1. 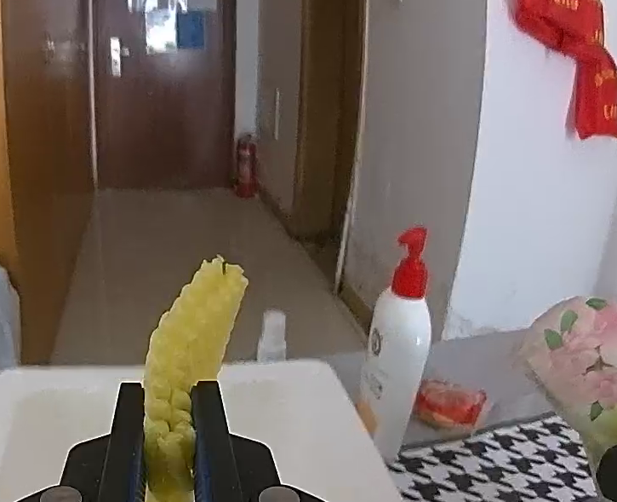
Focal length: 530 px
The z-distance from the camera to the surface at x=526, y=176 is 1.5 meters.
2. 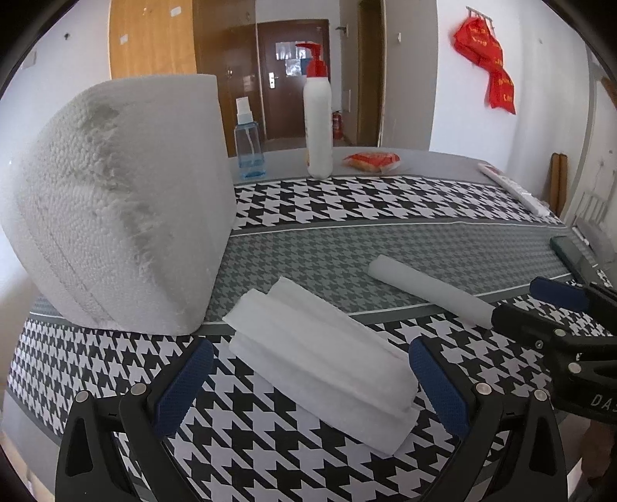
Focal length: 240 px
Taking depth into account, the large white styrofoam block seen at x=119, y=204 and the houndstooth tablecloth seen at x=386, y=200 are 0.3 meters apart.
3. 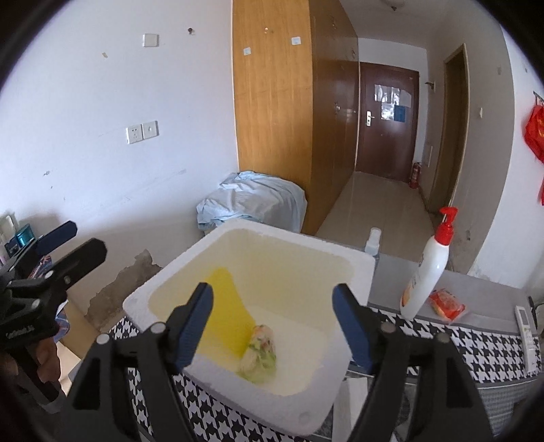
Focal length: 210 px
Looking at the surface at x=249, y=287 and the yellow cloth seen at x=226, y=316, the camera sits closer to the yellow cloth seen at x=226, y=316.
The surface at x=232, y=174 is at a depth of 1.5 meters.
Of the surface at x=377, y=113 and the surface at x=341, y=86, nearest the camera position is the surface at x=341, y=86.
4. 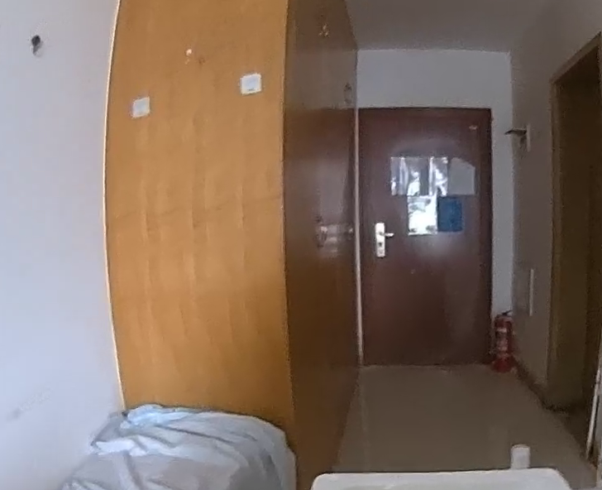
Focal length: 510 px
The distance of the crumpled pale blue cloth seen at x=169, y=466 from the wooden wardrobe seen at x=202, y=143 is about 0.9 meters.
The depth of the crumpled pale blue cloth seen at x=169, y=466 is 1.2 meters.
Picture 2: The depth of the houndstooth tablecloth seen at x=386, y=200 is 0.3 meters.
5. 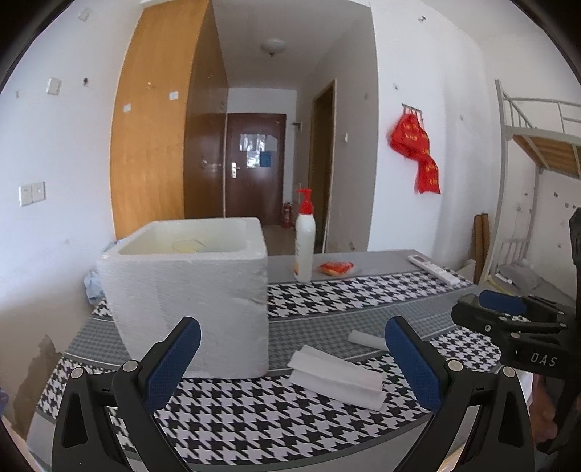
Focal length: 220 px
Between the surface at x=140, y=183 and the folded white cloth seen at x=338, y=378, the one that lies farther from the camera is the surface at x=140, y=183.
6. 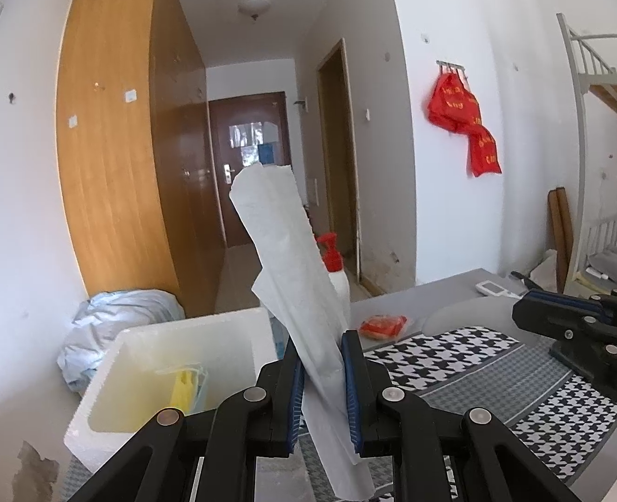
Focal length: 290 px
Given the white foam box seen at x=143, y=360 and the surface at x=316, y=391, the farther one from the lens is the white foam box seen at x=143, y=360.
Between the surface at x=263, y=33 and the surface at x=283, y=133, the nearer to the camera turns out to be the surface at x=263, y=33.
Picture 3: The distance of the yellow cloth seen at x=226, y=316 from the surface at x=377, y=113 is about 3.7 meters.
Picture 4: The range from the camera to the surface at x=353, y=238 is 3.7 meters.
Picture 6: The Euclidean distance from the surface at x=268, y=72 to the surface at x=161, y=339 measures 4.0 meters.
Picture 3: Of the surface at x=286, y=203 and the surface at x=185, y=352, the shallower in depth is the surface at x=185, y=352.
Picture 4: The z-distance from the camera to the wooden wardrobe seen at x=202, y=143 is 1.5 meters.
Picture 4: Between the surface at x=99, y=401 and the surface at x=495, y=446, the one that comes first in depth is the surface at x=99, y=401.
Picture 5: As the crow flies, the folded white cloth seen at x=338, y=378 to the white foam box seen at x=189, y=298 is 0.2 meters.
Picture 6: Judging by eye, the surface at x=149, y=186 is 1.2 meters from the camera.
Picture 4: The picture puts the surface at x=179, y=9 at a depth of 1.5 meters.
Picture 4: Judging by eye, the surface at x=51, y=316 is 1.3 meters from the camera.
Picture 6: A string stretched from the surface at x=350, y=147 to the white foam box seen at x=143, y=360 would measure 2.2 meters.
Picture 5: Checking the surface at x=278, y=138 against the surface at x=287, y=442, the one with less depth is the surface at x=287, y=442.
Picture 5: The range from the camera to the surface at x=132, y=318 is 0.2 meters.
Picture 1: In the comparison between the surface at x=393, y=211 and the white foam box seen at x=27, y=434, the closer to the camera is the white foam box seen at x=27, y=434.
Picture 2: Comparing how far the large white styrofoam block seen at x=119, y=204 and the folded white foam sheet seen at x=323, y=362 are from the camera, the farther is the folded white foam sheet.
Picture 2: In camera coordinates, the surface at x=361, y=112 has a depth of 2.2 meters.
